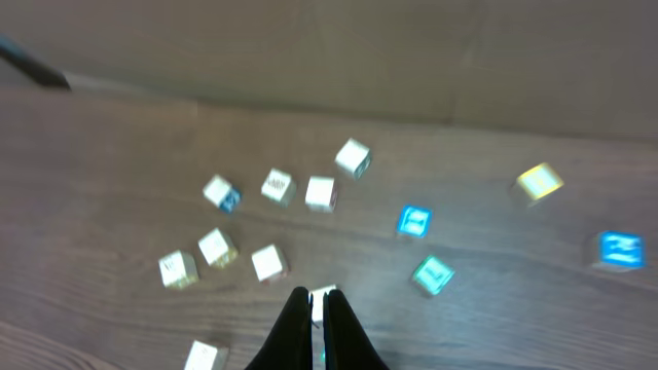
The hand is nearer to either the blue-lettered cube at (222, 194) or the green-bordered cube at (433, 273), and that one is the green-bordered cube.
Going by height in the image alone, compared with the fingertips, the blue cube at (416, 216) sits higher.
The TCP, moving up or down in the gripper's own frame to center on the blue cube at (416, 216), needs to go 10.9 cm down.
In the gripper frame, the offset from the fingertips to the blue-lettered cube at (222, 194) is 13.3 cm to the left, 11.6 cm down and 30.4 cm forward.
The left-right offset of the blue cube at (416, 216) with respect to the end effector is 9.6 cm to the right.
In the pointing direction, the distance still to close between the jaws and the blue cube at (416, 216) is 23.9 cm.
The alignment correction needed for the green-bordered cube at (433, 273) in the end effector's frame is 10.6 cm to the right and 14.9 cm down.
